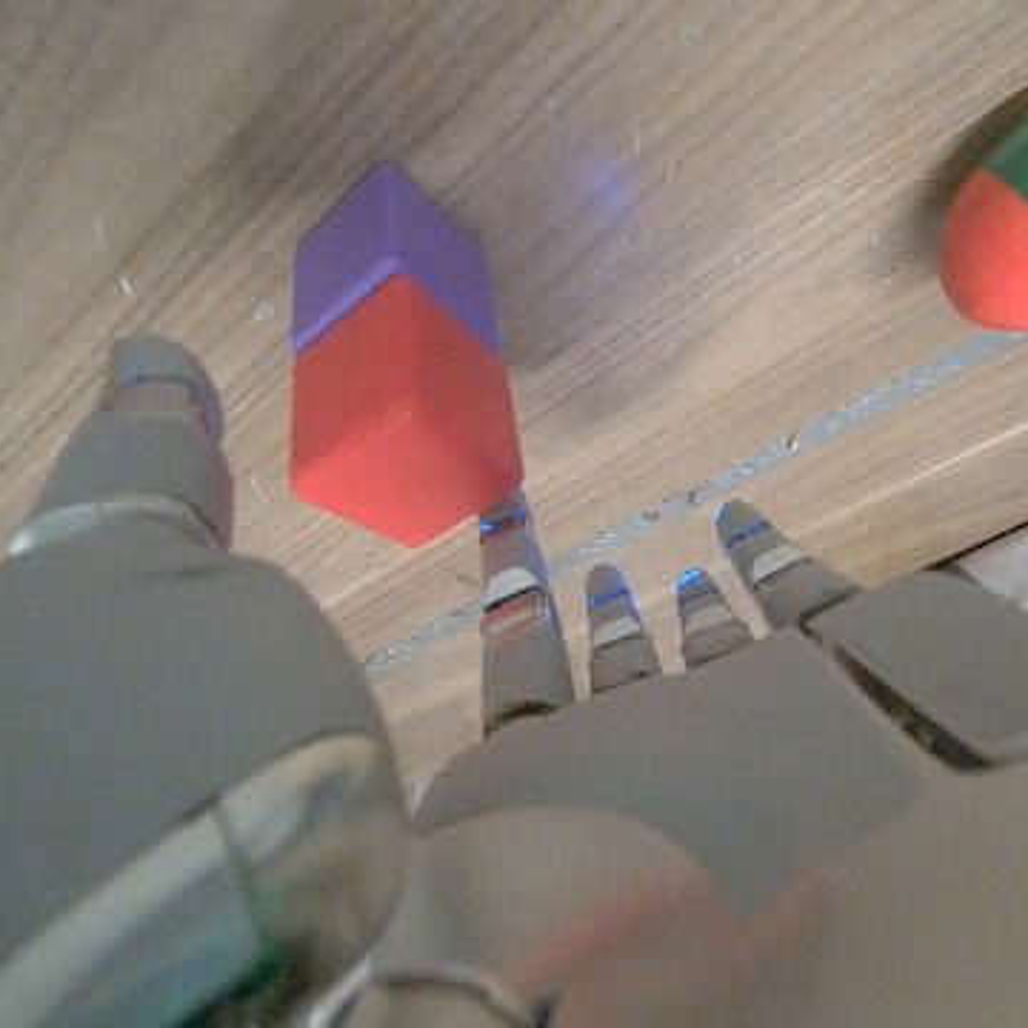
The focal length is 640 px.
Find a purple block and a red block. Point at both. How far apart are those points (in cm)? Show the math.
Purple block: at (392, 269), depth ≈ 15.4 cm
Red block: at (404, 415), depth ≈ 13.6 cm
Gap across the image ≈ 3.6 cm
Depth gap = 15.4 - 13.6 = 1.8 cm
Total distance = √(gap across the image² + depth gap²) = √(3.6² + 1.8²) = 4.0 cm
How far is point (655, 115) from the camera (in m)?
0.180
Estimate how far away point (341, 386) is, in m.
0.148
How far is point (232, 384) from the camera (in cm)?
22.4
